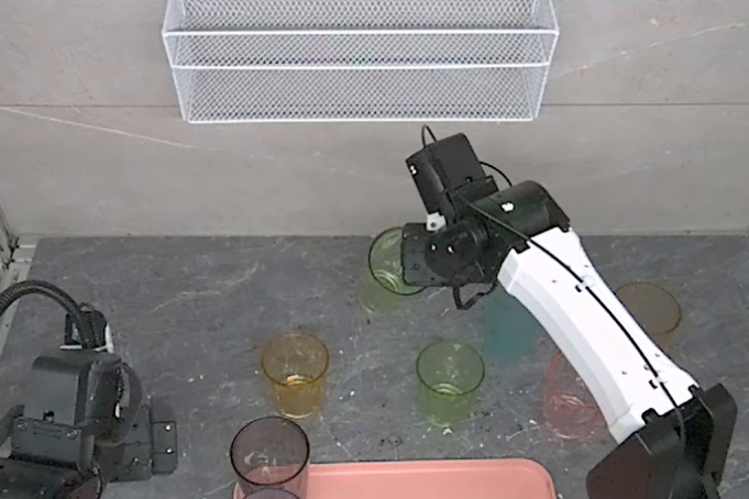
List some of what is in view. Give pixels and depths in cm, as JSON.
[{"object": "dark grey tall glass", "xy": [264, 445], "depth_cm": 85.1}, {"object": "green short glass", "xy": [449, 380], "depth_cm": 104.7}]
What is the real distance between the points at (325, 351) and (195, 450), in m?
0.21
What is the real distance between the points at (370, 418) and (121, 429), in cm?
41.4
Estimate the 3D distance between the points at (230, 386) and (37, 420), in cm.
51.9
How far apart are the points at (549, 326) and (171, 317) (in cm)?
63.0
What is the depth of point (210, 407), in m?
1.05
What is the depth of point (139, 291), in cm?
117.3
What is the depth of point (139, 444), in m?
0.69
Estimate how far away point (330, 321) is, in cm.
113.9
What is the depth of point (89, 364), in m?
0.57
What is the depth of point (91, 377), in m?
0.57
